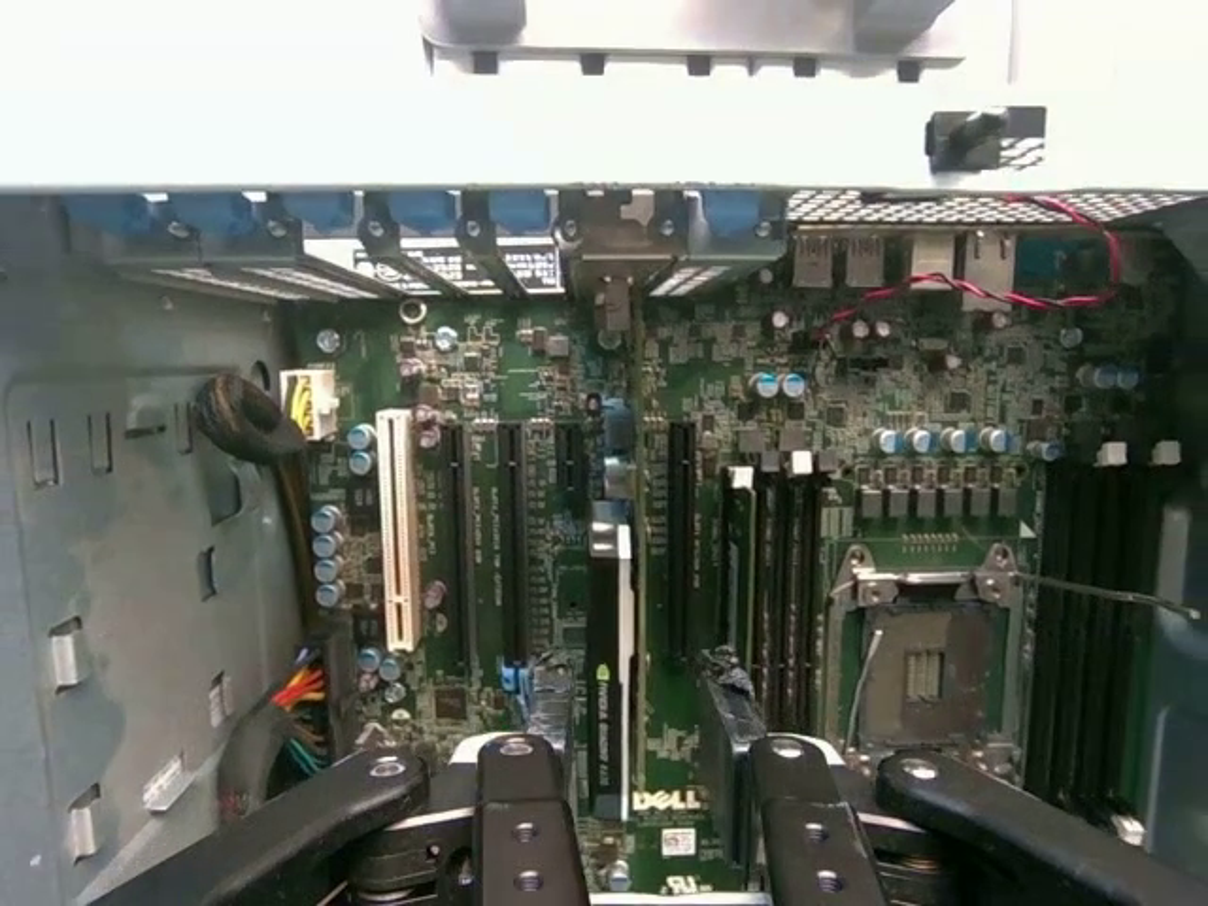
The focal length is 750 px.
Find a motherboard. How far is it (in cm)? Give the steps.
Position in the image: (769, 495)
Edge pixels: (352, 618), (1128, 512)
Apparent size = √((1128 - 352)² + (618 - 512)²) = 783 px
Physical size ≈ 29.4 cm
Distance from the camera = focal length × physical size / apparent size = 750 × 29.4 / 783 = 28.2 cm
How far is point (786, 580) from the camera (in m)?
0.276
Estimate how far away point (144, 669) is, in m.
0.182
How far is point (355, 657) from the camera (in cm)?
27.2
